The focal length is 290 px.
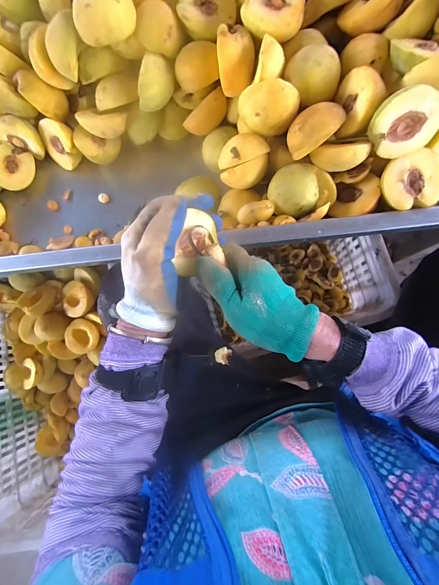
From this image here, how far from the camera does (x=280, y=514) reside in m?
0.20

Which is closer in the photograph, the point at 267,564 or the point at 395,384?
the point at 267,564

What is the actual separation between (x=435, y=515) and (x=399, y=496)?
1.9 centimetres

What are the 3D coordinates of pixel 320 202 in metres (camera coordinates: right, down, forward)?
(0.123, -0.110, 0.352)

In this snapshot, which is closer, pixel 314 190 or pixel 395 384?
pixel 395 384

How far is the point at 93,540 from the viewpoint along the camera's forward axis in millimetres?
229

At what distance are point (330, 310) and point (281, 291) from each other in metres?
0.47

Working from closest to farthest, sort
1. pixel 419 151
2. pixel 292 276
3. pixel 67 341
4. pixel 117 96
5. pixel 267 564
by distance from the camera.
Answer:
1. pixel 267 564
2. pixel 419 151
3. pixel 117 96
4. pixel 67 341
5. pixel 292 276

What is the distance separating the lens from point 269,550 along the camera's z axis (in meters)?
0.18

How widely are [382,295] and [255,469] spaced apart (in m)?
0.41

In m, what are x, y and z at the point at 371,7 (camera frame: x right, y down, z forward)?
(0.165, -0.311, 0.315)

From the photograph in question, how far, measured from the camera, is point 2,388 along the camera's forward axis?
2.135 ft

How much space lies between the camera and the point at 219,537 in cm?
19.0

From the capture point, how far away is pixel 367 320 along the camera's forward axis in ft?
1.59

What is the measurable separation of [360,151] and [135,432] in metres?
0.36

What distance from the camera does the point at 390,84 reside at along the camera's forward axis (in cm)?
33.3

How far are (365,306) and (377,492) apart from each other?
0.48 metres

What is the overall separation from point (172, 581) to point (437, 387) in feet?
0.76

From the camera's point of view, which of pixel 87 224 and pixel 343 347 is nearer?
pixel 343 347

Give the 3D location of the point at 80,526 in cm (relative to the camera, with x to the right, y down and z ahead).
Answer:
(-11.5, 19.3, 23.8)

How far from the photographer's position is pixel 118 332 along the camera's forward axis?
0.867 feet

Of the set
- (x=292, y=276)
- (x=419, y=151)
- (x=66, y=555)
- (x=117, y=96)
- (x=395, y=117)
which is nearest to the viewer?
(x=66, y=555)

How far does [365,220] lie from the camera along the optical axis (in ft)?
1.07
